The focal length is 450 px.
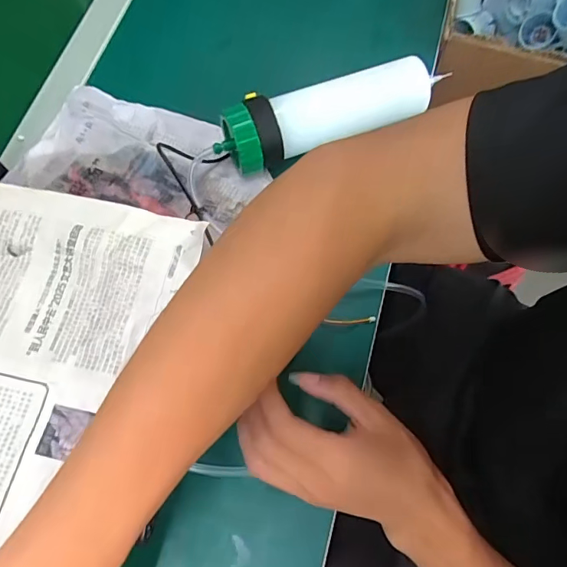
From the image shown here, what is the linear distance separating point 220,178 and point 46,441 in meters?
0.27

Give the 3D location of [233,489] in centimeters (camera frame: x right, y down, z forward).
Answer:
(-3.8, 15.4, 33.3)

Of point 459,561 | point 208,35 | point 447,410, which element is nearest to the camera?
point 459,561

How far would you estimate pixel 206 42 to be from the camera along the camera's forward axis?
0.76 meters

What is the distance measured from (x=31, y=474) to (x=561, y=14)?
2.695ft

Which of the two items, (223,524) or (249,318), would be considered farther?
(223,524)

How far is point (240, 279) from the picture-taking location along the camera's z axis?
0.640 feet

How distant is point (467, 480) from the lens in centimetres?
41.5

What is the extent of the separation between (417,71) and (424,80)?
1.2 cm

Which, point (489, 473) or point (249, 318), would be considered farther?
point (489, 473)

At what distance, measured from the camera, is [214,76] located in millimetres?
840

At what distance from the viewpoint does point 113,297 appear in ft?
0.95

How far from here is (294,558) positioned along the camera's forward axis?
0.32 meters

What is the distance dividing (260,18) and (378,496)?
73.9 cm

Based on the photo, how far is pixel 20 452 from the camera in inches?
10.26

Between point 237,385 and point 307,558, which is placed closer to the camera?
point 237,385

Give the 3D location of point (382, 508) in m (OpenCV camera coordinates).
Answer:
(0.063, 0.143, 0.285)

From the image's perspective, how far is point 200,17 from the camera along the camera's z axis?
725 millimetres

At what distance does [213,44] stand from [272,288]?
2.363 feet

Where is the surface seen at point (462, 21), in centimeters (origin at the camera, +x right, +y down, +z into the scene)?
(29.3, -42.9, 73.7)

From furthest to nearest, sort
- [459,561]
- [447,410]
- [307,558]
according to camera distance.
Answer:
[447,410]
[307,558]
[459,561]

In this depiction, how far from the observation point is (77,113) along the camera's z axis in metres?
0.45

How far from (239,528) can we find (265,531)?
0.02 metres
